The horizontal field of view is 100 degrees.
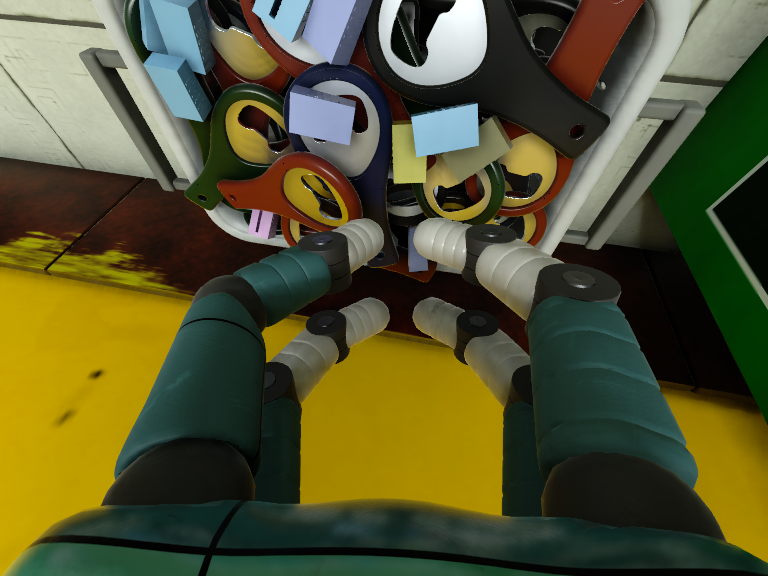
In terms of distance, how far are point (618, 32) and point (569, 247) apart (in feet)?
0.669

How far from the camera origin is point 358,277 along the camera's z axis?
0.267 metres

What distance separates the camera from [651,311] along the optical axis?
0.829ft

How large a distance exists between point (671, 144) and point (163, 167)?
289 mm

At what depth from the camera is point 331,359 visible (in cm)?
12.0

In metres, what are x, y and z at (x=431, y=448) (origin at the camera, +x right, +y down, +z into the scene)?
(0.029, 0.099, 0.199)

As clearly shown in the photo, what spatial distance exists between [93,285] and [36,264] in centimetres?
5.1

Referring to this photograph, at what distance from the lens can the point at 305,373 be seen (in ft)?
0.358

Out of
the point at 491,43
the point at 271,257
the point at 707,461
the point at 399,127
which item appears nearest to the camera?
the point at 271,257

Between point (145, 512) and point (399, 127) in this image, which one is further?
point (399, 127)

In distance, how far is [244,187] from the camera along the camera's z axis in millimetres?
189

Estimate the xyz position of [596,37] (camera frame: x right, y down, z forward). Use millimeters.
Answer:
(78, -92, 118)

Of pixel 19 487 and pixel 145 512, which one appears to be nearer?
pixel 145 512

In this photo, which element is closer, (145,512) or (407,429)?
(145,512)

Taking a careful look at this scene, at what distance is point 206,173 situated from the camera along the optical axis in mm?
204

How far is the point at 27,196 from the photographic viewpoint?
0.320 metres

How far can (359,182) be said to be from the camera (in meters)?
0.164

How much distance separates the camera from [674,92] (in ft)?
0.657

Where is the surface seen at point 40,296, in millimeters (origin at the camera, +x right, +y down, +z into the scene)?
(-277, 7, 260)

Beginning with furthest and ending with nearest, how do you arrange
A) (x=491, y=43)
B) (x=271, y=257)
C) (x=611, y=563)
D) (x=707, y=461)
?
(x=707, y=461)
(x=491, y=43)
(x=271, y=257)
(x=611, y=563)

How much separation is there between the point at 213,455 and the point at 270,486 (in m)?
0.038

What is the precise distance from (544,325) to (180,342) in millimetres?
74

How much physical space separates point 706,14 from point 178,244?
387 mm
